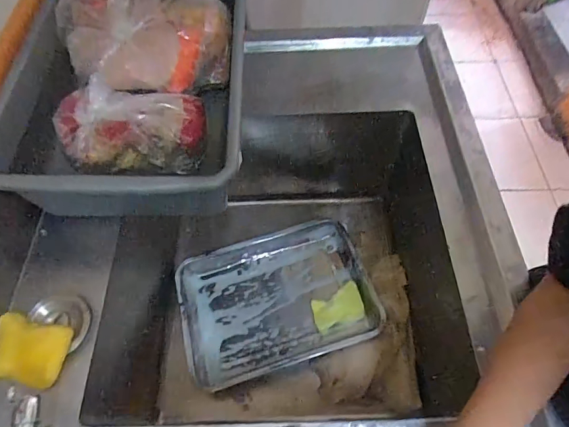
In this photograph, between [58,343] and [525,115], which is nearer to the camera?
[58,343]

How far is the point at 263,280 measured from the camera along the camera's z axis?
2.812 ft

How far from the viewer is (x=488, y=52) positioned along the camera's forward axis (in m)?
1.884

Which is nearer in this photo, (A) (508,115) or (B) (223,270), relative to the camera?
(B) (223,270)

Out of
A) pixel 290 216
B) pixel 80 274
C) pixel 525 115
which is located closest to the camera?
pixel 80 274

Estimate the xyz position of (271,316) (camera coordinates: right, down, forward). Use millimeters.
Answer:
(-27, 217, 811)

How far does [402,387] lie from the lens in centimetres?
71.6

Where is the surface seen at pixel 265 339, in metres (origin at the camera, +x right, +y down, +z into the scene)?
(-0.039, 0.256, 0.783)

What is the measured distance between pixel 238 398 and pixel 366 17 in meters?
1.098

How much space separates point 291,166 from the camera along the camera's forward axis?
865mm

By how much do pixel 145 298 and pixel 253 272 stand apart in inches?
9.15

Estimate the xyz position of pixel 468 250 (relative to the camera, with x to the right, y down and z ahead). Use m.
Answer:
(0.261, 0.053, 0.547)

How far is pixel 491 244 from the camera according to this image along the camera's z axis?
1.784ft

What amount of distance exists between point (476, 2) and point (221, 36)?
197.5 centimetres

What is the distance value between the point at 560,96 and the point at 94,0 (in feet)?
6.193

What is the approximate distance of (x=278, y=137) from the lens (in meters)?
0.785

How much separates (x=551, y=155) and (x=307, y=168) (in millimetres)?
1355

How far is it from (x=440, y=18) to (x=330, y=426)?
2.100 m

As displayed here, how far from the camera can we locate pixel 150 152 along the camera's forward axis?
535mm

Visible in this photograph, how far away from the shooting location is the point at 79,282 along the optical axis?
2.363ft

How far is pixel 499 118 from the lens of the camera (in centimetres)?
176.5

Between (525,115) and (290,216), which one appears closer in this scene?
(290,216)

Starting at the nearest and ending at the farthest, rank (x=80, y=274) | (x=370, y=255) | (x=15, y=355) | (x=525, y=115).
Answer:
1. (x=15, y=355)
2. (x=80, y=274)
3. (x=370, y=255)
4. (x=525, y=115)
